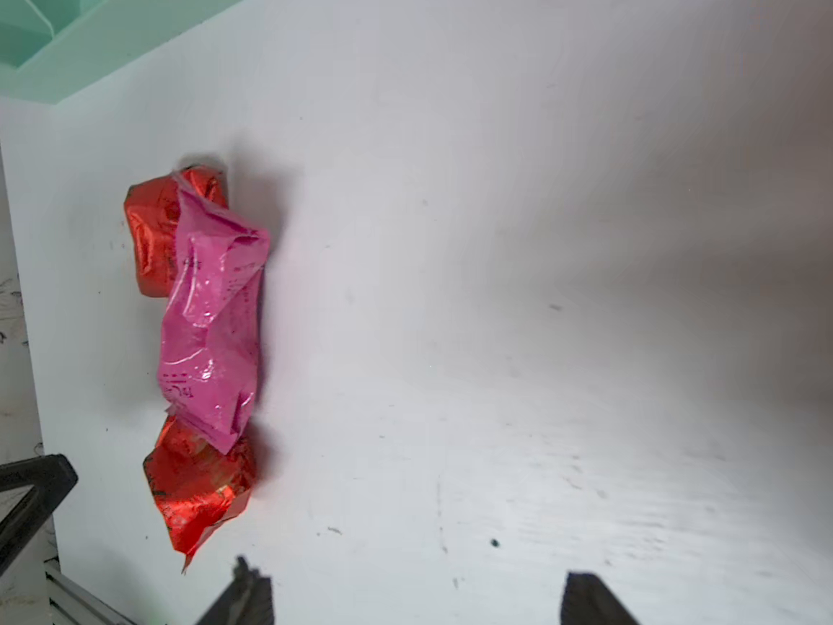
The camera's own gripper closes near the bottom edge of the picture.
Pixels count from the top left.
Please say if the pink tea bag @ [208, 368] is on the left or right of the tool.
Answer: Left.
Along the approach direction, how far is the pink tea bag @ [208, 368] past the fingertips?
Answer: 13.1 cm.
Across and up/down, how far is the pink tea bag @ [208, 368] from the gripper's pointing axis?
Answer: 9.3 cm left and 3.1 cm down.
